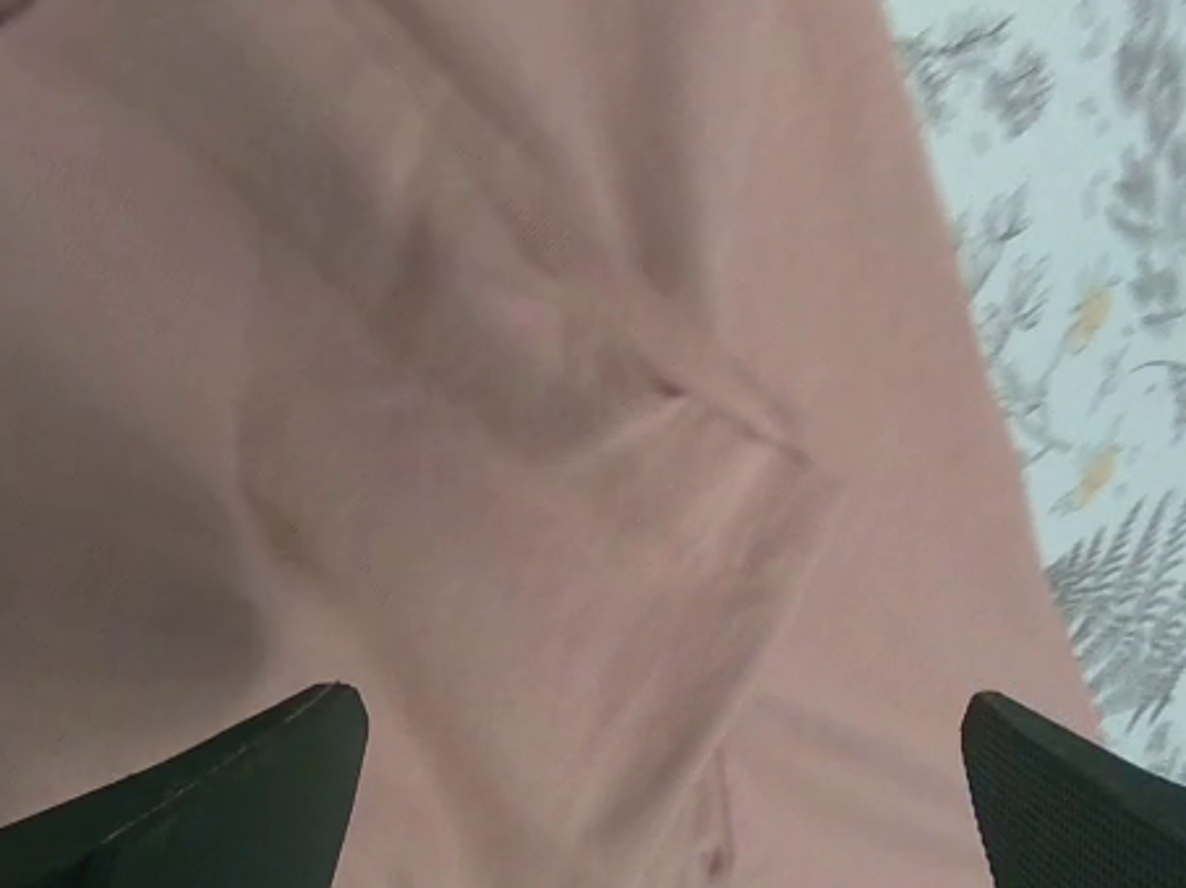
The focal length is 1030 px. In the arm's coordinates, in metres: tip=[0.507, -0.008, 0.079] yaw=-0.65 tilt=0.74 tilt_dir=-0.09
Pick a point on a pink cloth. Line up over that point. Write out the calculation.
Pink cloth: at (455, 333)
Where the gripper would land: (456, 552)
Error right in the image: about 0.003 m
Error up in the image: about 0.041 m
Image right, in the arm's axes = (cos(yaw), sin(yaw)) = (cos(-0.65), sin(-0.65)) = (0.796, -0.605)
Image up, in the arm's axes = (-sin(yaw), cos(yaw)) = (0.605, 0.796)
Move = error right * image right + error up * image up = 0.003 * (0.796, -0.605) + 0.041 * (0.605, 0.796) = (0.027, 0.031) m
Goal = tip + move = (0.507, -0.008) + (0.027, 0.031) = (0.534, 0.023) m
Length of the move = sqrt(0.027^2 + 0.031^2) = 0.041 m
Already lined up (within 0.02 m)? 0.041 >= 0.02, so no
